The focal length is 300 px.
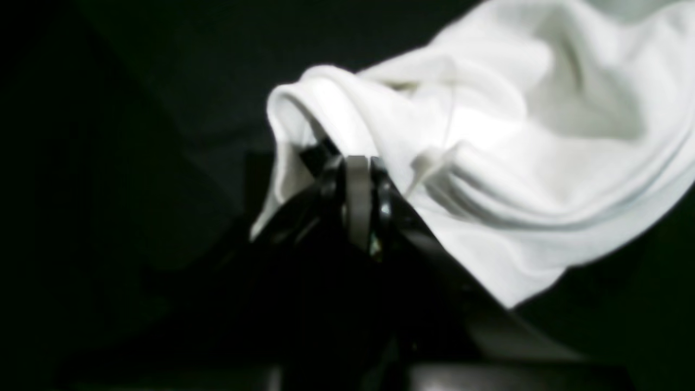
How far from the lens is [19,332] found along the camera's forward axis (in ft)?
0.537

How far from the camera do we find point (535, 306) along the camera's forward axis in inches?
5.40

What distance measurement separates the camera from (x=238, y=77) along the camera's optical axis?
0.168 metres

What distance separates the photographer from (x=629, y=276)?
0.136 meters

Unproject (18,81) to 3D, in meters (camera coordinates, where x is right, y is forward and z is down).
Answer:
(-0.216, 0.185, -0.076)

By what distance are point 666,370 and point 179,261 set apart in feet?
0.792

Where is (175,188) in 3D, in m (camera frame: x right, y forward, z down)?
(-0.100, 0.165, -0.006)

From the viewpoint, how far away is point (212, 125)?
16.7cm

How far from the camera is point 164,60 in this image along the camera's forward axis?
0.176 metres

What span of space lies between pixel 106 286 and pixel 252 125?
0.121 metres

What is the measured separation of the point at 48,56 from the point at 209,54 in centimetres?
11.2

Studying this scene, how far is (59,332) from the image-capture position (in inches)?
6.36

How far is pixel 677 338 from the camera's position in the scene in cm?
13.0

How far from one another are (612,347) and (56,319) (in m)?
0.287

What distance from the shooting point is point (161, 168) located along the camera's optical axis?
0.168 metres

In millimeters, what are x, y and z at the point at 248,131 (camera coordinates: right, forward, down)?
(-58, 165, -37)

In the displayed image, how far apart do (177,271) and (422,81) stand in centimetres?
16.1

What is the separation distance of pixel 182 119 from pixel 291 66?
0.070 meters
